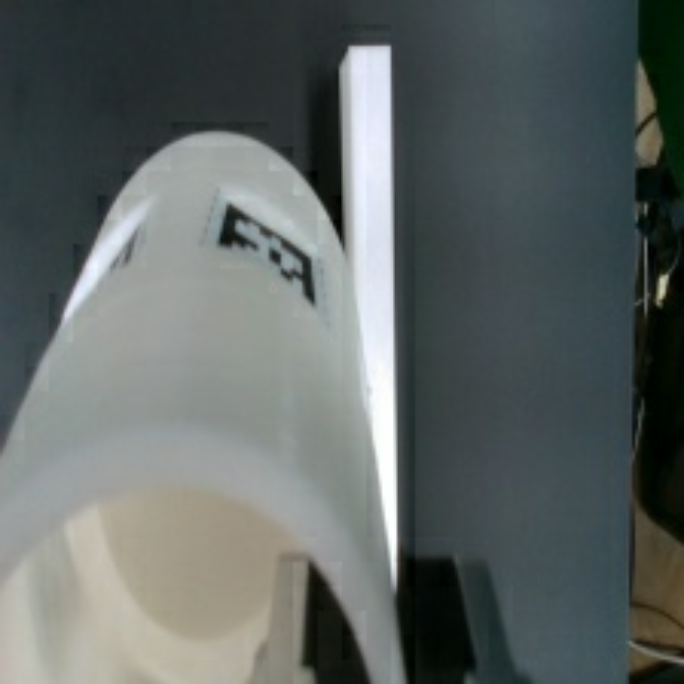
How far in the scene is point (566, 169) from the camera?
0.29m

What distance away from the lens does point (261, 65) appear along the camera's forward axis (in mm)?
254

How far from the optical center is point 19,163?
0.779ft

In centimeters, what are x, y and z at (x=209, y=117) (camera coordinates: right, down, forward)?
(-7.2, -6.4, 25.2)

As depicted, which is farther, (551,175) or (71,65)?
(551,175)

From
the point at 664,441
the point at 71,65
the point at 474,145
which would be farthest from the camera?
the point at 664,441

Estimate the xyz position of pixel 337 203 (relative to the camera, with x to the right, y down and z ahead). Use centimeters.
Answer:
(-0.5, -4.1, 26.6)

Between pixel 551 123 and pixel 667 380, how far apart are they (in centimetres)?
101.7

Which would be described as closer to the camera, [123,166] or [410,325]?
[123,166]

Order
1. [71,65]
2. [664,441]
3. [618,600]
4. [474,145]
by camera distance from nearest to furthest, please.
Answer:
[71,65]
[474,145]
[618,600]
[664,441]

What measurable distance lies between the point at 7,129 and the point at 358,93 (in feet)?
0.56

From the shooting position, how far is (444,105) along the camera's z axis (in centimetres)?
27.2

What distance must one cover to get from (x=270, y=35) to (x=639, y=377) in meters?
1.11

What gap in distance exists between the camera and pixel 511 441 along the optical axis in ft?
0.96

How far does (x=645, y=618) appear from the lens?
1186 mm

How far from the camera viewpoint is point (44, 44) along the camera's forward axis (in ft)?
0.78

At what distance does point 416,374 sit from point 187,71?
0.506 feet

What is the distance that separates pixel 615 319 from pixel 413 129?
0.472 feet

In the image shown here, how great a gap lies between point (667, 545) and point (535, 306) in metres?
1.16

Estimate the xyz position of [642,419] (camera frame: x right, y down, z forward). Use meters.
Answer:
(0.679, 0.108, 1.112)

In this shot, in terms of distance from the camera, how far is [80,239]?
0.803 feet

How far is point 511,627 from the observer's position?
0.987 feet

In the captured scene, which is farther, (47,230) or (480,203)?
(480,203)
